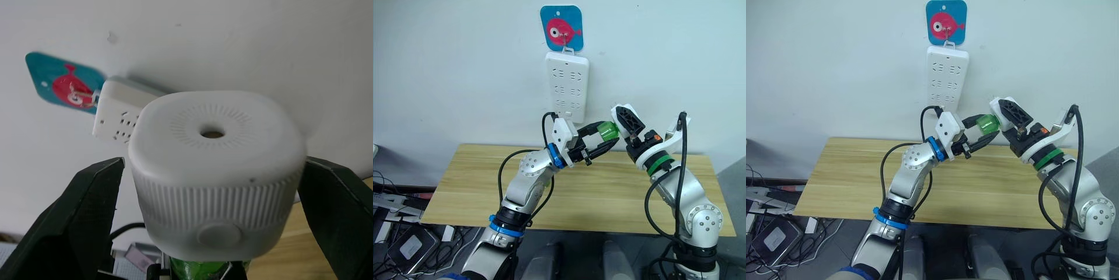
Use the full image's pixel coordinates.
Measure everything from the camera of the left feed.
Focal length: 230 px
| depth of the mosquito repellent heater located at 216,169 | 2.5 in |
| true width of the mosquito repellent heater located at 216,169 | 2.1 in |
